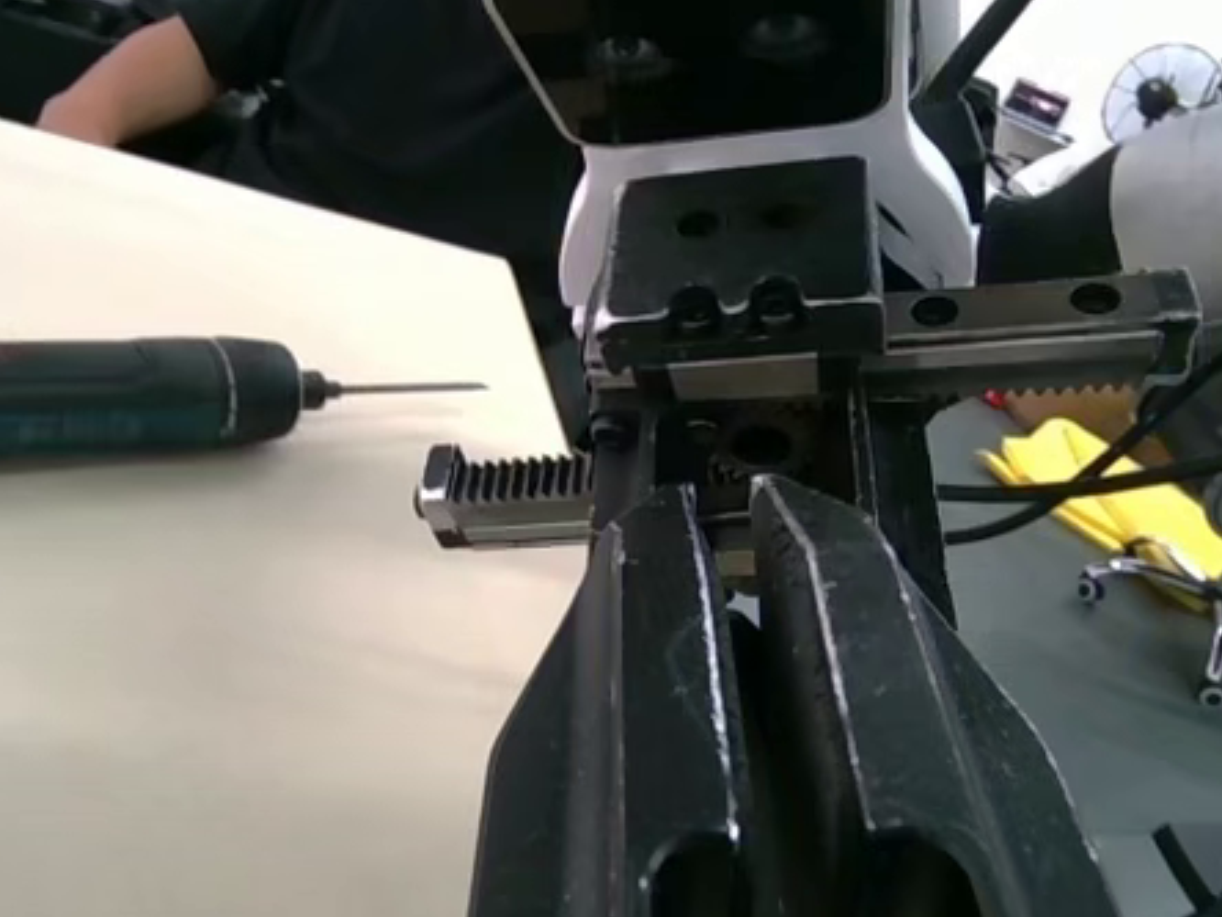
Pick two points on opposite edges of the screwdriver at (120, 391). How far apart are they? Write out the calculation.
Physical span ≈ 3.6 cm
Edge pixels: (120, 343), (121, 453)
Apparent span = √((121 − 120)² + (453 − 343)²) = 110 px
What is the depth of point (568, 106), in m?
0.14
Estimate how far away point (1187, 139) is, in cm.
29.3
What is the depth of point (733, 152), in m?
0.14
